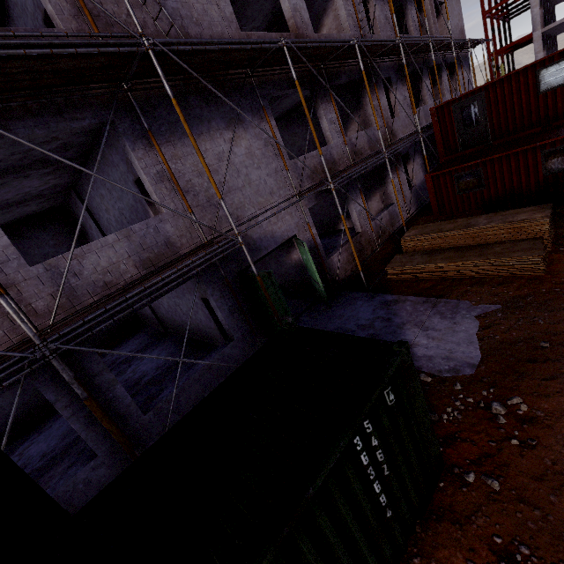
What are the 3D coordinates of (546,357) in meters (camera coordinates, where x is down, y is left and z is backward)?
(1.47, -5.17, -5.50)

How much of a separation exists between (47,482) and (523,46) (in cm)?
6490

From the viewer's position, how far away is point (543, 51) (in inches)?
1240

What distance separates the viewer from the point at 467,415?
5.17 metres

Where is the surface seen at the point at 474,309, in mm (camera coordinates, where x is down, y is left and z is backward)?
(748, -5190, -7602)

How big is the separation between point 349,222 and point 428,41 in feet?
32.2

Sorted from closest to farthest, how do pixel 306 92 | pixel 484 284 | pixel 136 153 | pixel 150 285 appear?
1. pixel 150 285
2. pixel 136 153
3. pixel 484 284
4. pixel 306 92

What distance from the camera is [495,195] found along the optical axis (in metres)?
11.9

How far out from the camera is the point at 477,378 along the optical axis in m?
5.80

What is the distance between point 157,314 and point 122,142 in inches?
376

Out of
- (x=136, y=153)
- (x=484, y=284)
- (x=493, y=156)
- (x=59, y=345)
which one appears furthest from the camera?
(x=493, y=156)

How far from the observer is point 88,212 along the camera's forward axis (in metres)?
12.6

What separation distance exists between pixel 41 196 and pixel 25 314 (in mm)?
9013

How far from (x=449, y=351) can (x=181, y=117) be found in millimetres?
7802

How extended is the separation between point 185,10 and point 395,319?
33.9 ft

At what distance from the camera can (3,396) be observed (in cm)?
1078

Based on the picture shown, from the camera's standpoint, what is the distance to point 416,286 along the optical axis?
9703mm

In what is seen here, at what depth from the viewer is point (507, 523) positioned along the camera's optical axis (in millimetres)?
3750

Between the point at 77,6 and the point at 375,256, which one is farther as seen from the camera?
the point at 375,256

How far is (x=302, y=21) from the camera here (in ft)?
35.0

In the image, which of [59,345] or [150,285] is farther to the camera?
[150,285]

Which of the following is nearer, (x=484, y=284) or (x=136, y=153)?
(x=136, y=153)

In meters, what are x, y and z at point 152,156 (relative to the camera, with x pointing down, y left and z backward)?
(-3.08, 3.19, -6.91)
